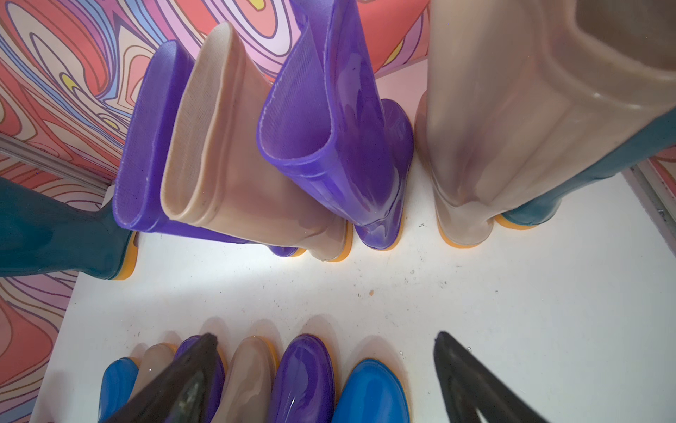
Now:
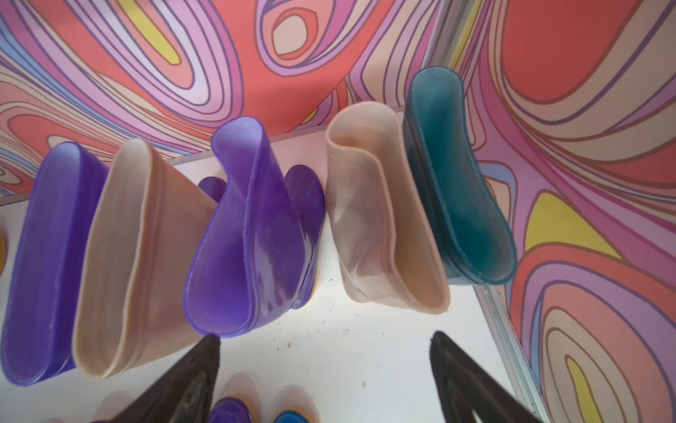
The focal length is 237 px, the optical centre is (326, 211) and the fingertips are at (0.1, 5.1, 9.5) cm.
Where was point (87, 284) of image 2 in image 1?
[175, 145]
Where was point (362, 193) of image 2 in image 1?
[491, 37]
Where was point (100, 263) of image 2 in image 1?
[186, 131]
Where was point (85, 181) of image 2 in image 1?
[178, 76]
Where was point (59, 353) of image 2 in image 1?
[153, 207]
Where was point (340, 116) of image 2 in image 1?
out of view
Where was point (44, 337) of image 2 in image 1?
[142, 186]
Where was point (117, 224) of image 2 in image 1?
[202, 103]
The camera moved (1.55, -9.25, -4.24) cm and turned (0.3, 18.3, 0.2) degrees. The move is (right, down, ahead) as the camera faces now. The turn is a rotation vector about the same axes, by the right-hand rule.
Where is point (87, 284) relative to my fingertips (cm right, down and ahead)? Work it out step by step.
Match in image 1: (175, 145)
Lens distortion: small
Without the rotation = (175, 145) rotated by (-0.3, -18.3, -0.2) degrees = (36, 125)
Disparity in y = 125 - 284 = -159 px
Pixels from centre = 125 - 211 = -86 px
Depth = (focal length · move down - pixels from centre · move ahead) / disparity = (237 · (-9.25) - (-86) · (-4.24)) / (-159) = (-2192.25 - 364.64) / (-159) = -2556.89 / (-159) = 16.1 cm
Right of the camera ≈ -16.3 cm
Down from the camera ≈ 4.7 cm
From the fingertips = (right, down, depth) - fingertips = (-16.3, 4.7, 16.1) - (0.1, 5.1, 9.5) = (-16.4, -0.4, 6.6) cm
Would closing now pinch that exact spot? no
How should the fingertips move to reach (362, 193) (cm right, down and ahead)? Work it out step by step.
Match in image 1: (491, 37)
Lens distortion: small
Without the rotation = (491, 37) rotated by (-0.3, -18.3, -0.2) degrees = (396, 63)
Disparity in y = 63 - 193 = -130 px
Pixels from centre = 63 - 211 = -148 px
Depth = (focal length · move down - pixels from centre · move ahead) / disparity = (237 · (-9.25) - (-148) · (-4.24)) / (-130) = (-2192.25 - 627.52) / (-130) = -2819.77 / (-130) = 21.7 cm
Right of the camera = (x - centre x) · depth / focal length = (362 - 326) · 21.7 / 237 = 3.3 cm
Down from the camera = (y - centre y) · depth / focal length = (193 - 211) · 21.7 / 237 = -1.6 cm
From the fingertips = (right, down, depth) - fingertips = (3.3, -1.6, 21.7) - (0.1, 5.1, 9.5) = (3.2, -6.7, 12.2) cm
Would closing now pinch that exact spot? no
